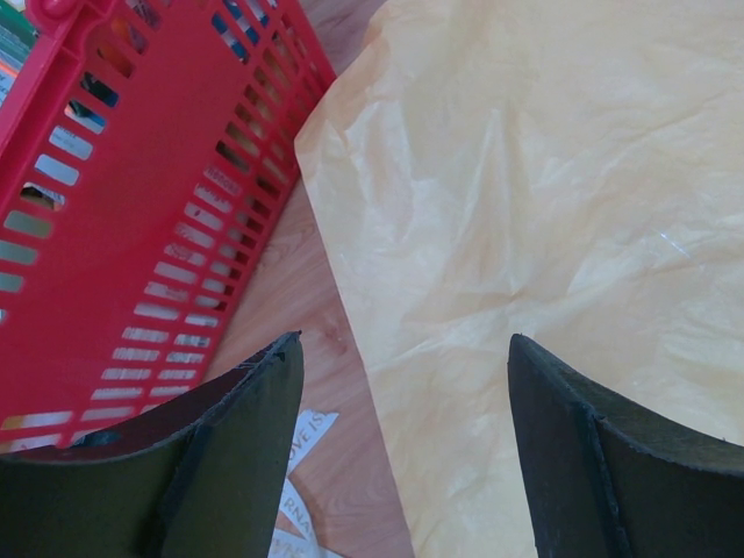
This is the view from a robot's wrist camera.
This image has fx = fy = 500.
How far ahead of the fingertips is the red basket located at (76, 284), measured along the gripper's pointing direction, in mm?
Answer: About 96 millimeters.
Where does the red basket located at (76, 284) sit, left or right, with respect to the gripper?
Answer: The answer is left.
